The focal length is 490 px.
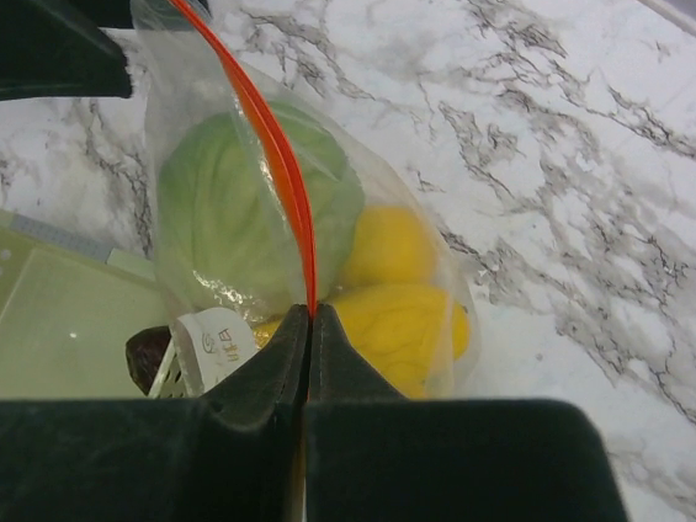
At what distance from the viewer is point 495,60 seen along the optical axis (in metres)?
0.375

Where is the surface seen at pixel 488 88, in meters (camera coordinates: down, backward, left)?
(-0.133, -0.370, -0.108)

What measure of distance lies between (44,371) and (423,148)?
33.4cm

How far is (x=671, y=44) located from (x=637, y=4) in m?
0.043

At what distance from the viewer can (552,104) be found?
359 millimetres

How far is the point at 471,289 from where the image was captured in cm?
33.4

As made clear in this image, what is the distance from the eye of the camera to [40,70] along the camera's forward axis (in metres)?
0.129

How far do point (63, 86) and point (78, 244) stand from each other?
0.186 metres

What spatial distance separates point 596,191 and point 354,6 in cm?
24.8

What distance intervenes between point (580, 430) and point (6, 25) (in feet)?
0.509

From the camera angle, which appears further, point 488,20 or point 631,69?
point 488,20

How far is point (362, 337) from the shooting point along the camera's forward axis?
20.7cm

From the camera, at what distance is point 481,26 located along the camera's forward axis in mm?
384

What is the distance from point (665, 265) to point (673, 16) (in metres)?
0.195

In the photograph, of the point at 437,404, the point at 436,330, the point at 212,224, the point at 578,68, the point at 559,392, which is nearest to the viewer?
the point at 437,404

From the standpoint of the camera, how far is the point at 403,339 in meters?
0.217

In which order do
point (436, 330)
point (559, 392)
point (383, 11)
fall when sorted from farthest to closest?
point (383, 11) > point (559, 392) > point (436, 330)

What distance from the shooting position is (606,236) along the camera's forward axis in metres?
0.329

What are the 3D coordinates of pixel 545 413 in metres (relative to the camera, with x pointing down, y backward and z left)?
(0.011, -0.034, -0.014)

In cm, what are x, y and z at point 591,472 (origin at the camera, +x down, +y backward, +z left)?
(1.4, -3.1, -1.6)

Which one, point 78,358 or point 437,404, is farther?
point 78,358

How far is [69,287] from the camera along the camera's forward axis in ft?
1.232

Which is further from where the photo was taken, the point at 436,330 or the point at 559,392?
the point at 559,392
